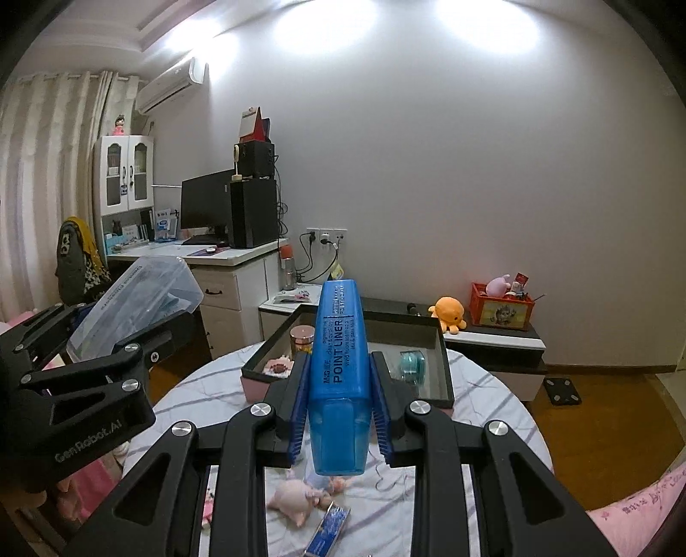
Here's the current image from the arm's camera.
1. Can you tell me which is farther away, the spot at pixel (300, 139) or the spot at pixel (403, 355)?
The spot at pixel (300, 139)
2. depth check: the spot at pixel (407, 377) beyond the spot at pixel (498, 178)?
No
3. Give the depth of the spot at pixel (206, 85) relative to the camera.
Approx. 137.7 cm
4. Determine whether the spot at pixel (486, 306) is located at a distance greater than 200 cm from the camera.
No
5. How far off is the spot at pixel (441, 91) from whoever took this picture?
Approx. 101.9 cm
